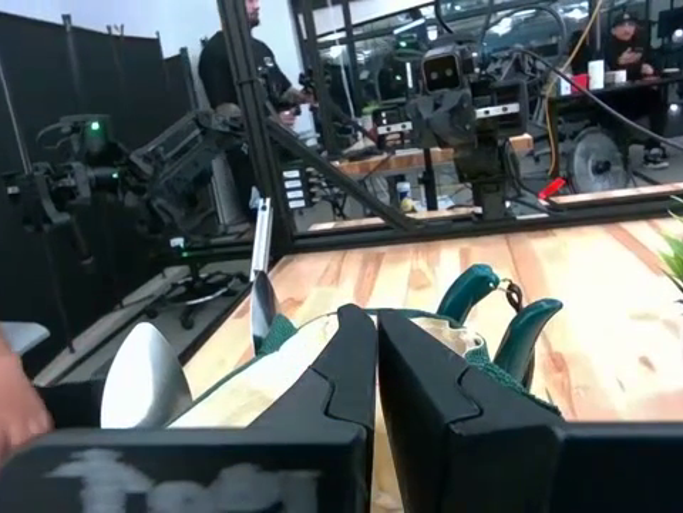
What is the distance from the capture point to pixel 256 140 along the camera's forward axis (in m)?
0.762

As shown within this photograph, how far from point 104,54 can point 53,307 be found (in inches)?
63.00

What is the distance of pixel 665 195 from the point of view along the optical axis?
2.333 feet

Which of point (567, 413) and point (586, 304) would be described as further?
point (586, 304)

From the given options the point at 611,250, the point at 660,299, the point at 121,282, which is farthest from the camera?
the point at 121,282

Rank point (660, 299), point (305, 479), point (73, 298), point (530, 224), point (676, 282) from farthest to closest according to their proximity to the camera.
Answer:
point (73, 298)
point (530, 224)
point (660, 299)
point (676, 282)
point (305, 479)

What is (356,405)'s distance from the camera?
0.063 meters

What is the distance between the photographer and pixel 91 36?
2.798 meters

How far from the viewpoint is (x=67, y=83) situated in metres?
2.589

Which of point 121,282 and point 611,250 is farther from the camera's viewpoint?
point 121,282

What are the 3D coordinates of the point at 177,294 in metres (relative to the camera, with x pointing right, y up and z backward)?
(-1.097, -0.251, -3.082)

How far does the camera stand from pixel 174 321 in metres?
2.748

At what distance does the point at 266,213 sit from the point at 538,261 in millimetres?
427

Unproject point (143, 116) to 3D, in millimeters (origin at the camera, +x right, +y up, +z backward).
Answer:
(-1392, 983, -3219)

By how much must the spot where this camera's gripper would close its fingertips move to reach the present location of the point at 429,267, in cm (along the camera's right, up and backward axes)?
(11.4, 0.3, -55.2)

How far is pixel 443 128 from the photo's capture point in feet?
1.781

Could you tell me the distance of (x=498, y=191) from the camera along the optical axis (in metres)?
0.715

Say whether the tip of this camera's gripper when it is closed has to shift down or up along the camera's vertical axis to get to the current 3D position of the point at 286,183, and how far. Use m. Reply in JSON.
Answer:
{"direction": "up", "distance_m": 0.148}

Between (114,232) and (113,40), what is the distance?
1253mm

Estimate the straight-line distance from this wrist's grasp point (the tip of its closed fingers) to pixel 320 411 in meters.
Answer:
0.050

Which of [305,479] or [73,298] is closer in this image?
[305,479]

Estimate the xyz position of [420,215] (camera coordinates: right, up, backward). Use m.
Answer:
(0.150, 0.077, -0.881)

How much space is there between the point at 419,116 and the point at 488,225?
264mm

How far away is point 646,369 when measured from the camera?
1.220 feet

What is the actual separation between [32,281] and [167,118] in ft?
5.417

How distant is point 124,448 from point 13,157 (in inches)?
110.57

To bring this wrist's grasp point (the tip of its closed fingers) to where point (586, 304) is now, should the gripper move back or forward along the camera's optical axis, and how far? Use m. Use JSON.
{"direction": "forward", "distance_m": 0.375}
